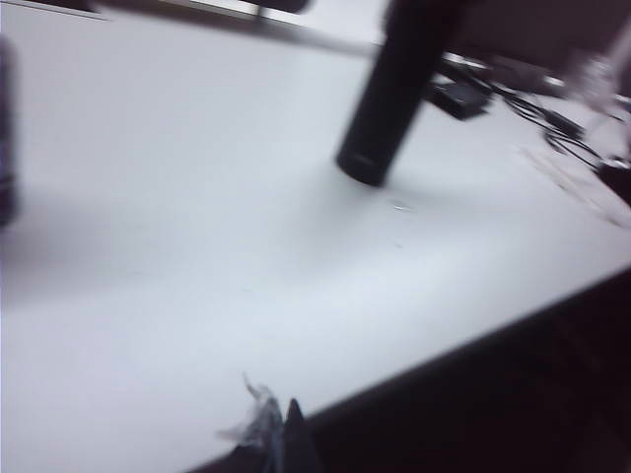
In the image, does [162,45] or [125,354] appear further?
[162,45]

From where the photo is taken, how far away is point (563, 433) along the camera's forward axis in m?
1.29

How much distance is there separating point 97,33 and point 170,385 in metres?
0.46

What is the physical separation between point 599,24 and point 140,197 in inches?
65.04

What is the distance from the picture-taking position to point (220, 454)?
0.687 ft

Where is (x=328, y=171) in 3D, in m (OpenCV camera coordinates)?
(0.005, -0.068, 0.465)

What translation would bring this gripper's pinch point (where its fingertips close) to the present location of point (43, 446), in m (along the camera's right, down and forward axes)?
(-0.106, 0.048, 0.090)

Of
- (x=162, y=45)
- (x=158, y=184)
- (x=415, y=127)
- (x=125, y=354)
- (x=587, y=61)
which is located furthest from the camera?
(x=587, y=61)

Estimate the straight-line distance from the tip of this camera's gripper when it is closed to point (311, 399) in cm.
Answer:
16.3

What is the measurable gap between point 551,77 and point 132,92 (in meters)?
1.45

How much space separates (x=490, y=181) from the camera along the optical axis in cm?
61.8

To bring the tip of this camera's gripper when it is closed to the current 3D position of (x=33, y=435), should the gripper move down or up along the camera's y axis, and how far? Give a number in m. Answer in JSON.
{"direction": "down", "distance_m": 0.045}

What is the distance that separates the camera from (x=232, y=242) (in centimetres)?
32.4

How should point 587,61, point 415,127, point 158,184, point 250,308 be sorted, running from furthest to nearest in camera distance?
point 587,61
point 415,127
point 158,184
point 250,308

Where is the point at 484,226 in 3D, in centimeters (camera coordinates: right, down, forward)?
(18.0, -1.3, 50.2)

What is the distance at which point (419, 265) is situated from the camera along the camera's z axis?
393mm

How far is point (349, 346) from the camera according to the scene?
0.952 feet

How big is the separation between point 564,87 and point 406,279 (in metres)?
1.50

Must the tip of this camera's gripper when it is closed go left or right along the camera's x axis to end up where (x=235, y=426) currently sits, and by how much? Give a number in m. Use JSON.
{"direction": "left", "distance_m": 0.035}

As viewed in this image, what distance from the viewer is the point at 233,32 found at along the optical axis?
69.7 centimetres

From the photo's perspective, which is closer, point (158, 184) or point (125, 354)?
point (125, 354)

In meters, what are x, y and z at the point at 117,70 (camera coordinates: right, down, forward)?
(-0.212, -0.172, 0.462)

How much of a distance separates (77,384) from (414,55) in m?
0.36

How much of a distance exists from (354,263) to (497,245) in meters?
0.20

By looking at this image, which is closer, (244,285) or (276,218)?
(244,285)

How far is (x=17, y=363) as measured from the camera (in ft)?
0.68

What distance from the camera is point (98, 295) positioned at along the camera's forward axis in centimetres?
25.0
